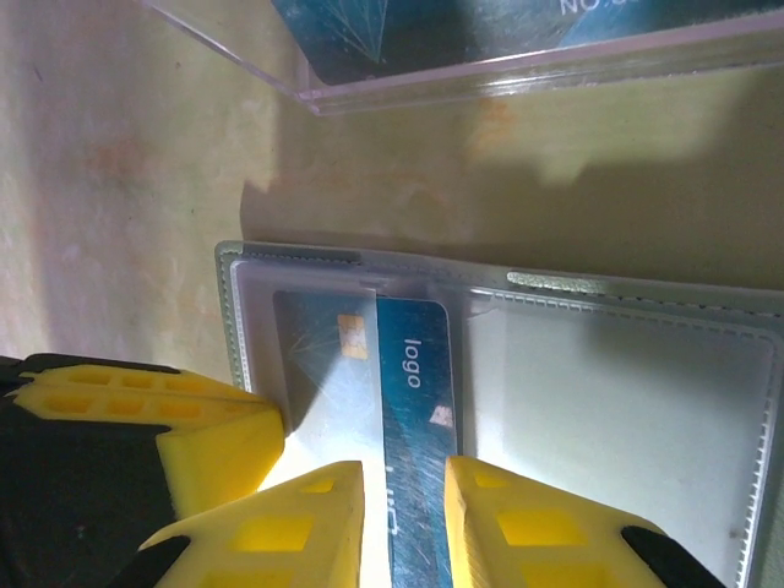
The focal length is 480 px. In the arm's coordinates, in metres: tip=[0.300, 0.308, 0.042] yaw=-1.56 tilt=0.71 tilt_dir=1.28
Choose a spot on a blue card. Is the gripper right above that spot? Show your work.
Blue card: at (412, 398)
Going straight down, the gripper lands at: (455, 442)
Error right in the image ≈ -0.011 m
Error up in the image ≈ 0.008 m
Image right, in the arm's axes = (cos(yaw), sin(yaw)) = (cos(-1.56), sin(-1.56)) = (0.011, -1.000)
Image up, in the arm's axes = (-sin(yaw), cos(yaw)) = (1.000, 0.011)
Move = error right · image right + error up · image up = -0.011 · (0.011, -1.000) + 0.008 · (1.000, 0.011) = (0.008, 0.011) m
Target = tip + move = (0.300, 0.308) + (0.008, 0.011) = (0.308, 0.319) m
Length of the move = √(0.008² + 0.011²) = 0.014 m
Lined up (within 0.02 m)? 0.014 < 0.02, so yes
